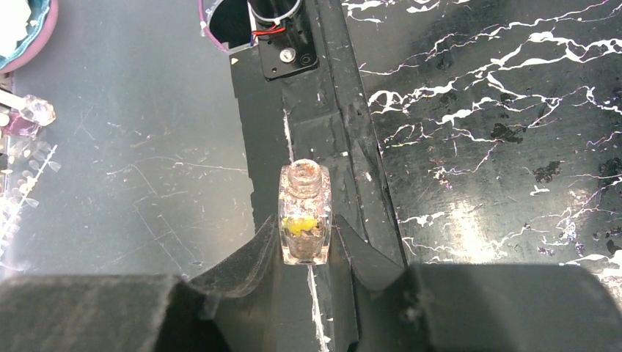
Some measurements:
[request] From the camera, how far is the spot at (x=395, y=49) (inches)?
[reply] I'd estimate 14.1 inches.
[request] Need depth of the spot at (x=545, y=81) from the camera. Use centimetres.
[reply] 31.1 centimetres, roughly.
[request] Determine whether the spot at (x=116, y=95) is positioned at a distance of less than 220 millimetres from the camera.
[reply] No.
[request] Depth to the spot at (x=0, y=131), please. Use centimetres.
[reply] I'd say 47.5 centimetres.
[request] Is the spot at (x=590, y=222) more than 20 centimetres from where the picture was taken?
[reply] Yes.
